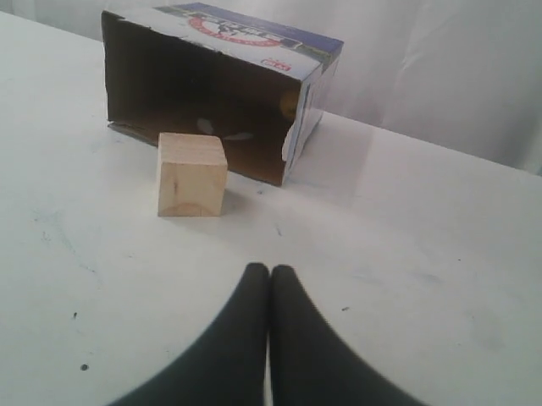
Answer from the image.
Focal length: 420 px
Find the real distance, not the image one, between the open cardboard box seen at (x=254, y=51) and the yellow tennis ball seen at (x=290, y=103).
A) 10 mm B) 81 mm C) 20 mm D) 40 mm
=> B) 81 mm
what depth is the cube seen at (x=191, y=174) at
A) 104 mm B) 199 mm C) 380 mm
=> C) 380 mm
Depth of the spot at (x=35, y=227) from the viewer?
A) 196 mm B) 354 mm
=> B) 354 mm
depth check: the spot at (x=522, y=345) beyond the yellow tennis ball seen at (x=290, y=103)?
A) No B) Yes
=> A) No
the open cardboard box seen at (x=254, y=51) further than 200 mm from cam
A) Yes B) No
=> A) Yes
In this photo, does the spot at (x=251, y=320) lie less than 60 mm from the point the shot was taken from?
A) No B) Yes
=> A) No
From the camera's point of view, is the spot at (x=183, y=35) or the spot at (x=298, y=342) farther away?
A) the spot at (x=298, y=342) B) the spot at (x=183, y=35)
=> B) the spot at (x=183, y=35)
